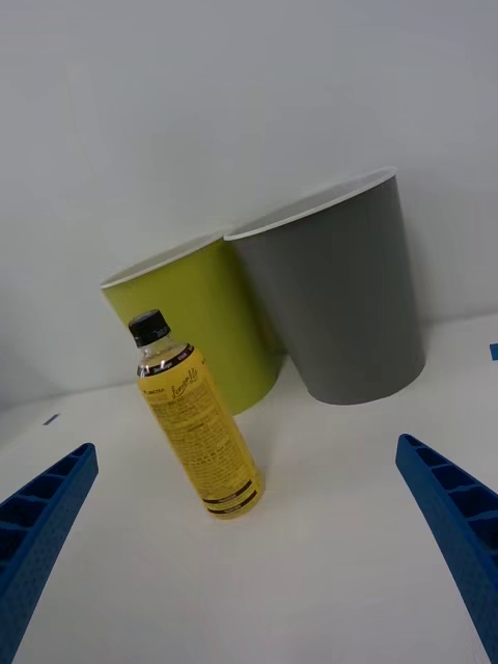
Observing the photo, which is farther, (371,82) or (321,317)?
(371,82)

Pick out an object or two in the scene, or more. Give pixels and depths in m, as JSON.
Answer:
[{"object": "gray bin", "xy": [343, 301], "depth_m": 0.419}, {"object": "yellow bottle", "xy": [196, 424], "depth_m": 0.350}]

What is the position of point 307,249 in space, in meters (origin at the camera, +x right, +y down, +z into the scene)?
(0.058, -0.081, 0.394)

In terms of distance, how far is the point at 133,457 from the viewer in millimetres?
566

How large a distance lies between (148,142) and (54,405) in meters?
0.615

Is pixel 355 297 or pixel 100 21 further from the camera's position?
pixel 100 21

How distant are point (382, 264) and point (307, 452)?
21.1 centimetres

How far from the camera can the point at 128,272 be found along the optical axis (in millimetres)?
620

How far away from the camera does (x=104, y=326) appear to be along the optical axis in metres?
0.789

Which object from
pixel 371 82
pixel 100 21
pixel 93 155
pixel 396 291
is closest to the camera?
pixel 396 291

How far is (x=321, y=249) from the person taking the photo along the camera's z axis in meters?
0.393

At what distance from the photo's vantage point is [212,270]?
19.55 inches

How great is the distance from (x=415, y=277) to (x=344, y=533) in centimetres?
36.8

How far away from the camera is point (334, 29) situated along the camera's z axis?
1.494 feet

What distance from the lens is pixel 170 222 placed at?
0.639 metres

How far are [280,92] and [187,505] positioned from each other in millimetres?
499

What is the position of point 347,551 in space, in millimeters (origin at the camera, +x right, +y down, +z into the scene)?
(76, 168, 310)

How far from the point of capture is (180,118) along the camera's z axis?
556 mm
